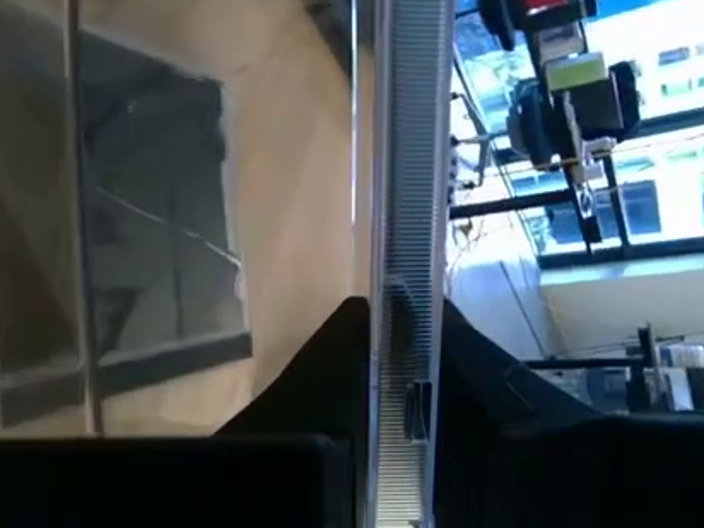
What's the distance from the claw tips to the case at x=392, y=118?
~51mm

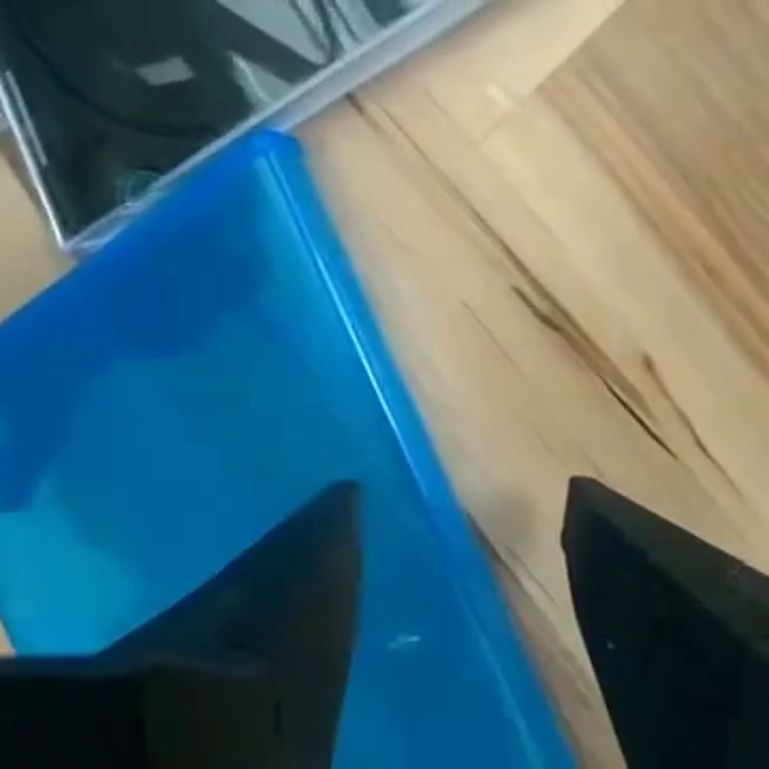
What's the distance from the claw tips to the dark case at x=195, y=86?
~97mm

